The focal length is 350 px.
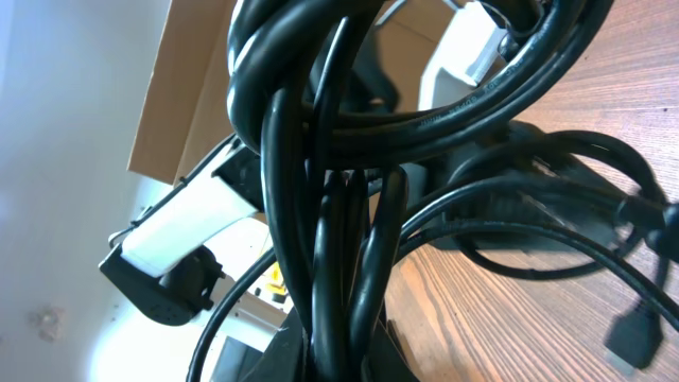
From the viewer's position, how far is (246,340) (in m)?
0.456

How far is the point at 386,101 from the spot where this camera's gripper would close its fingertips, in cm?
18.5

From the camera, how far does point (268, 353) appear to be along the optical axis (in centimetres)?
6.3

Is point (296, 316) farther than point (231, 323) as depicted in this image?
No

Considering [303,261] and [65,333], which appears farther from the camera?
[65,333]

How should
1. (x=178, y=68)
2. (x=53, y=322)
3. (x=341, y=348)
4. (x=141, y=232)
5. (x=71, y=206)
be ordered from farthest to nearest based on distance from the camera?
(x=53, y=322) > (x=71, y=206) > (x=178, y=68) > (x=141, y=232) > (x=341, y=348)

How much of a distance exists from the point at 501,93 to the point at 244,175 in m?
0.229

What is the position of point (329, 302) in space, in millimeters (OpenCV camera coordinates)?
(-1, 24, 74)

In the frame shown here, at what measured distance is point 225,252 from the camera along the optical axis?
255.6cm

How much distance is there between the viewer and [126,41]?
6.894 feet

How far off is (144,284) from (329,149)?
368mm

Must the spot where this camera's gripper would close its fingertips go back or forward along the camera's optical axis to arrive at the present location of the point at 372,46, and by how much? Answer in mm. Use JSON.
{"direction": "forward", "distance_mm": 135}

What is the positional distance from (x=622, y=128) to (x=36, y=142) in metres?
2.858

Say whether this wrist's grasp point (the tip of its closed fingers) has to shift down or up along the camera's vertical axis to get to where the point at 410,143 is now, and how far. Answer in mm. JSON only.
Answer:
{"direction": "up", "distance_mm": 46}

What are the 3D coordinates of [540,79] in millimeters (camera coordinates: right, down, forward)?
(46, -25, 77)

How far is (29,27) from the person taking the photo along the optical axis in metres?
2.006

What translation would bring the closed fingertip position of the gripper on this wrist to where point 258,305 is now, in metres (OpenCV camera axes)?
(-0.108, 0.124, 0.382)

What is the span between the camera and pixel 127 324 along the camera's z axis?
2.553m

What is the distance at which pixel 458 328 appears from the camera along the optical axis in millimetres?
487

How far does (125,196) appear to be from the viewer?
7.638ft

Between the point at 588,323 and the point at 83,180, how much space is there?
107.92 inches

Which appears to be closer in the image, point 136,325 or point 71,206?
point 71,206

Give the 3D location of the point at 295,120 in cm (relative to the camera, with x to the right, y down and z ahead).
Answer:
(-0.9, -1.5, 7.3)

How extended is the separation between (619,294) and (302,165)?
1.164ft

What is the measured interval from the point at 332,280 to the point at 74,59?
268.9 cm

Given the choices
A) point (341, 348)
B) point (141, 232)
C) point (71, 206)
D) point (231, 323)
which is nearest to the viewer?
point (341, 348)

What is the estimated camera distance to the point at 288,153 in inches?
2.90
